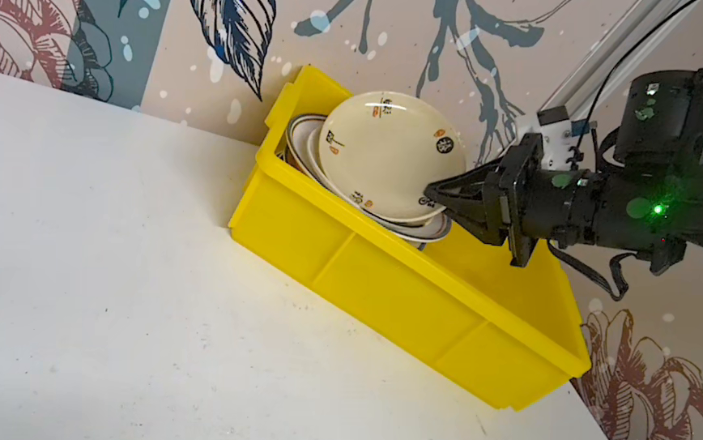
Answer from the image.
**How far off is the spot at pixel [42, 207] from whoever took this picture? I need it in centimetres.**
40.9 cm

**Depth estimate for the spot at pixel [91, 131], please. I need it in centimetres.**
51.3 cm

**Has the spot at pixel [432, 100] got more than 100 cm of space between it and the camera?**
No

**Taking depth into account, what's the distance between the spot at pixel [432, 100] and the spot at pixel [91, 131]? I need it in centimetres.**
46.0 cm

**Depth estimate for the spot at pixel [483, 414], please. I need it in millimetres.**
579 mm

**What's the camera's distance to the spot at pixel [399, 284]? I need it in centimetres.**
52.6 cm

